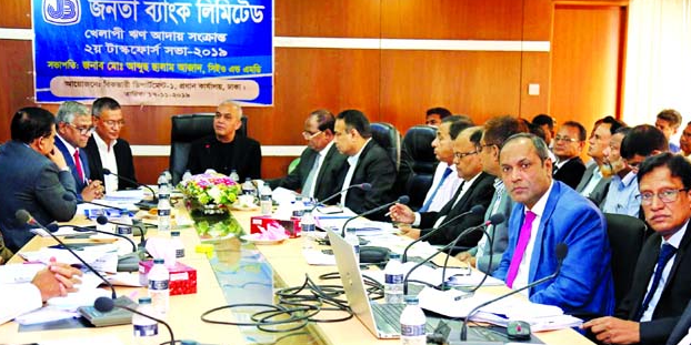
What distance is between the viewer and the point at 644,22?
7797 mm

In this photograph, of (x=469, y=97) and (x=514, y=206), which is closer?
(x=514, y=206)

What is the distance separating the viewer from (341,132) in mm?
5420

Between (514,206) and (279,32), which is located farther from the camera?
(279,32)

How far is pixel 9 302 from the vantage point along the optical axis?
231 centimetres

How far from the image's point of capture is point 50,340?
2.12 m

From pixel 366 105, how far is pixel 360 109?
68 mm

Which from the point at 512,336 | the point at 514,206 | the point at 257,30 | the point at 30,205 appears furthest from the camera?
the point at 257,30

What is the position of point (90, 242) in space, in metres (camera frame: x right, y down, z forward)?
(-1.08, 0.30, 3.51)

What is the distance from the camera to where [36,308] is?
7.81ft

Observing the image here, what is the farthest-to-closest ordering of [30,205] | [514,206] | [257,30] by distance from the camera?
[257,30]
[30,205]
[514,206]

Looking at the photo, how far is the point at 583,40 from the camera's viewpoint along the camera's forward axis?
825 cm

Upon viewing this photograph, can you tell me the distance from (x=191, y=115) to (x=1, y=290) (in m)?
4.43

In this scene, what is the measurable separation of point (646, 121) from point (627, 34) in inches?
38.5

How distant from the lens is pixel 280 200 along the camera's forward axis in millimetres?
4881

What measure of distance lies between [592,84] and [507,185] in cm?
554

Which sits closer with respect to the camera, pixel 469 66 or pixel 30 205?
pixel 30 205

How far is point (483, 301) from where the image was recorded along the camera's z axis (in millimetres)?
2463

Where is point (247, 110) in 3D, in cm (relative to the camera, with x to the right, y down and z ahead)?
(-89, -56, 748)

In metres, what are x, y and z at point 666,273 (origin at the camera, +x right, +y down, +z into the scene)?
(1.02, 0.32, 2.61)

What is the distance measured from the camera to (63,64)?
7.10 meters

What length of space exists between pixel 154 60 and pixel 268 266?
181 inches

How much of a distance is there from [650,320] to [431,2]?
5477 millimetres
